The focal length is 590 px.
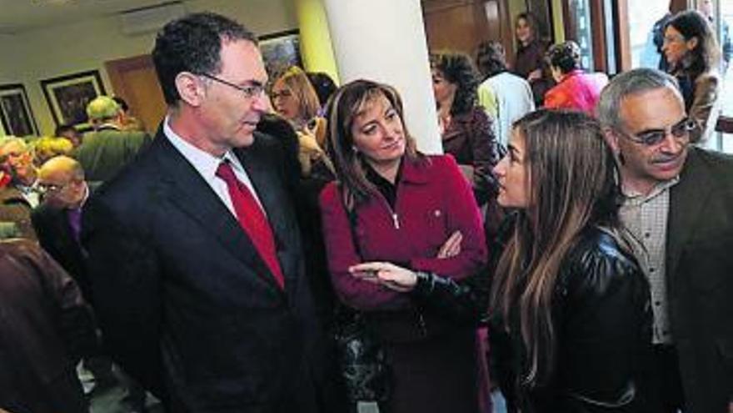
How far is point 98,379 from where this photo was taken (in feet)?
11.1

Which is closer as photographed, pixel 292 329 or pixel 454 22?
pixel 292 329

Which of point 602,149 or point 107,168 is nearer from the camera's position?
point 602,149

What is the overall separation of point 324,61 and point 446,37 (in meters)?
1.65

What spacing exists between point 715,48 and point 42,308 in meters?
3.21

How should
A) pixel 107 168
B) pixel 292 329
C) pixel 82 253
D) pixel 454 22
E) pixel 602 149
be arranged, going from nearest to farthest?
pixel 602 149 → pixel 292 329 → pixel 82 253 → pixel 107 168 → pixel 454 22

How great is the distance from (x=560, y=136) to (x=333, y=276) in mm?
781

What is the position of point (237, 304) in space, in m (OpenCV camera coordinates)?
(-0.31, 0.24, 1.44)

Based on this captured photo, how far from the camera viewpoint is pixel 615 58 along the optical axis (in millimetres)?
5449

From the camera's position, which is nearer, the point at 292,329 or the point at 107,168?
the point at 292,329

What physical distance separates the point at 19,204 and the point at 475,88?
7.87ft

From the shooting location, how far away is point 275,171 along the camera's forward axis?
168cm

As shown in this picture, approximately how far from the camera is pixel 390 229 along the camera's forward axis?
1.74m

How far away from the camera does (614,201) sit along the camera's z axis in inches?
52.4

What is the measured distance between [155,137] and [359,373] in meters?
0.90

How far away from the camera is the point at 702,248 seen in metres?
1.39

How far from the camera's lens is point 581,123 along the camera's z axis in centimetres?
132

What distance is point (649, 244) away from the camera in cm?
150

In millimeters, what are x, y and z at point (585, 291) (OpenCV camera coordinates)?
(454, 176, 1229)

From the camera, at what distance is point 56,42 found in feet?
25.4

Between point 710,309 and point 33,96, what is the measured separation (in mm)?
8562

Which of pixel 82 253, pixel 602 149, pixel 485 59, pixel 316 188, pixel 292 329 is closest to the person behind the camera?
pixel 602 149

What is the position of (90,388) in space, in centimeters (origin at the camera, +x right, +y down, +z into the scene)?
(-157, 103, 338)
